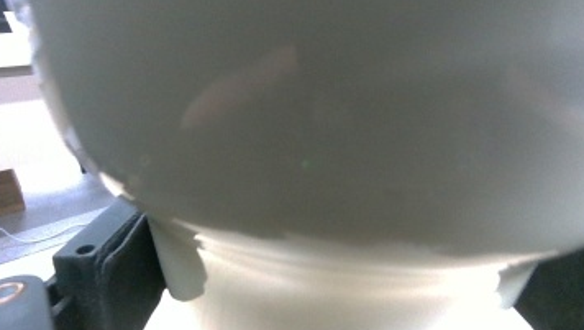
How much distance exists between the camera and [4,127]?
1223 mm

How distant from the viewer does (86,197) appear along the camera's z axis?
1674 mm

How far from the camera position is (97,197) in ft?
5.492

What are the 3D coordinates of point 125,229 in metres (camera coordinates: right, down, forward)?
(-0.035, 0.013, 0.074)

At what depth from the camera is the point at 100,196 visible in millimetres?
1694

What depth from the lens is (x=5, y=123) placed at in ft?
4.005

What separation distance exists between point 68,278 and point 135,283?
0.52 inches

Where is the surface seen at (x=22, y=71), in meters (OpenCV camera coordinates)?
(-0.901, -0.312, 1.195)

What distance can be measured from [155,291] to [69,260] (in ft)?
0.080

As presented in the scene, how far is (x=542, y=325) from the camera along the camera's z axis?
0.075 metres

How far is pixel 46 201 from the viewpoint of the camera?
165.7cm

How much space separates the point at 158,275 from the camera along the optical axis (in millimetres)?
84

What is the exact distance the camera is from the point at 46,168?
1.950 meters

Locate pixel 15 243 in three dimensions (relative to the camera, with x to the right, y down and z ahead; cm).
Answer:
(-107.1, 30.5, 138.1)
